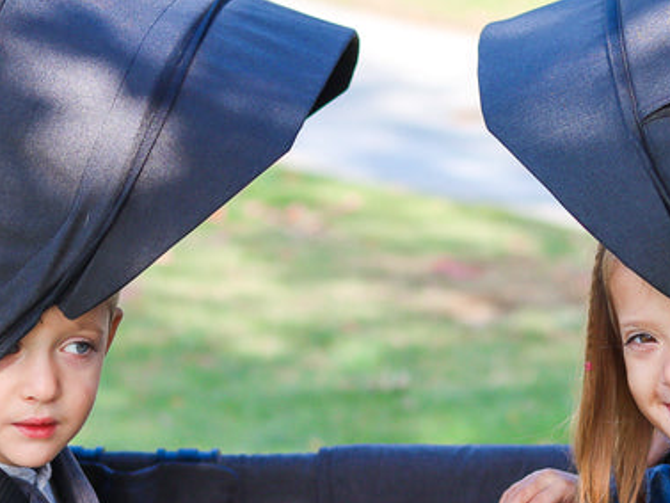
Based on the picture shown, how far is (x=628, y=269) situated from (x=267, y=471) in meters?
1.00

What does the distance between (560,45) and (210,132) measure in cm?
44

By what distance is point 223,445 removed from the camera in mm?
5081

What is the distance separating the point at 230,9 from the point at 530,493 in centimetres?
91

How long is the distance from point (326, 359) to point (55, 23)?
136 inches

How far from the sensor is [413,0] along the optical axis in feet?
35.6

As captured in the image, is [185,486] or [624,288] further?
[185,486]

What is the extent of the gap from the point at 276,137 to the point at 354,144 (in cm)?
569

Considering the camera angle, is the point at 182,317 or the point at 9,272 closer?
the point at 9,272

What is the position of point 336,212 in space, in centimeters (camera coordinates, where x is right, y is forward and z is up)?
(1, 707, 14)

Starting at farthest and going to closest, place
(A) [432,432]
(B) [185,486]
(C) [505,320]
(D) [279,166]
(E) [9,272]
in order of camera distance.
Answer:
(D) [279,166] > (C) [505,320] > (A) [432,432] > (B) [185,486] > (E) [9,272]

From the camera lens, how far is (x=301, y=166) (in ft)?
25.2

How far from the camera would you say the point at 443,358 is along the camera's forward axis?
5672 millimetres

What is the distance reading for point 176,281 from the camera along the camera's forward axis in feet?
21.3

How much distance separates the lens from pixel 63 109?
225 cm

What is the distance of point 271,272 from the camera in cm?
653

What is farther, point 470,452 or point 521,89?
point 470,452

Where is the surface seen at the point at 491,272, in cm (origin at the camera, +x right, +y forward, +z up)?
(53, 642, -7)

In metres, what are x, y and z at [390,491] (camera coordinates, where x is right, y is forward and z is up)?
(0.09, 3.11, -0.39)

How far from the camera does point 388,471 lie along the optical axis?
3.11 metres

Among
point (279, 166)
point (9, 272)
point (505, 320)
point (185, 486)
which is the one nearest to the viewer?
point (9, 272)

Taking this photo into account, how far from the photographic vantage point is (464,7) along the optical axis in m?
10.7

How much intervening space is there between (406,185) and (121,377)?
6.71 ft
